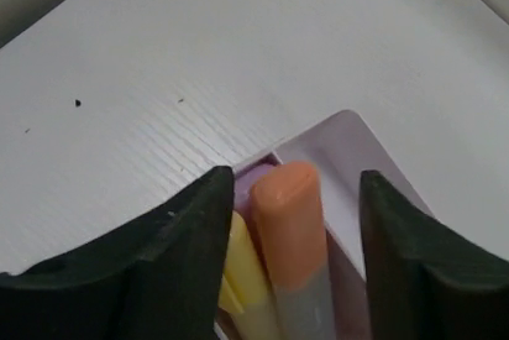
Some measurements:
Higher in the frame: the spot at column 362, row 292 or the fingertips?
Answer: the fingertips
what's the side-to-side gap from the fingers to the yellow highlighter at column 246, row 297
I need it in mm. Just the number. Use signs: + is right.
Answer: -17
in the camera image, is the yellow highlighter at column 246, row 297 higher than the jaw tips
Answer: no
